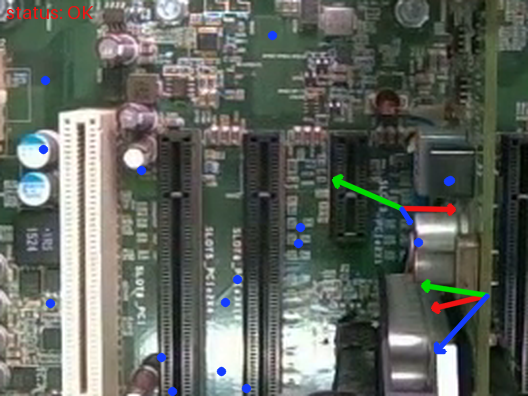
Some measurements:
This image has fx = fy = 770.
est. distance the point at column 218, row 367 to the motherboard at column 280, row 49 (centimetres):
8.0
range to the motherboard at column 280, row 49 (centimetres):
18.5
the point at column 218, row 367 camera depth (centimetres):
19.9
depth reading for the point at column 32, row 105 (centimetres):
19.3
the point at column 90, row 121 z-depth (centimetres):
17.9
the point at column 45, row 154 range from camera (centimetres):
18.7
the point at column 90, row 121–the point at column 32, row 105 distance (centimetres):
2.2
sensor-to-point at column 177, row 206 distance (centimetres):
19.1
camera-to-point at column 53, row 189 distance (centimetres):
19.0
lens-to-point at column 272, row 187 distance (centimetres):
18.8
